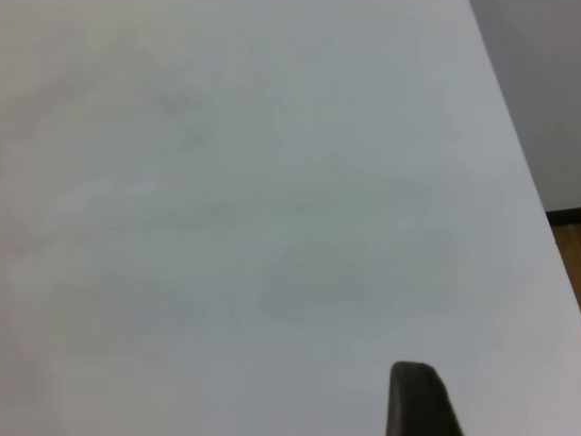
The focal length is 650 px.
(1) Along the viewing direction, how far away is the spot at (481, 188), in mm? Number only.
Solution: 566
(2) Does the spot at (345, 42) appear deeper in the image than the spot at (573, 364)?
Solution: Yes
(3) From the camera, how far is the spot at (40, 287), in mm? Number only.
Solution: 504
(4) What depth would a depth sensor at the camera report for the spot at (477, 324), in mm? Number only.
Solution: 501
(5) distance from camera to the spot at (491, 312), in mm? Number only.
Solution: 506
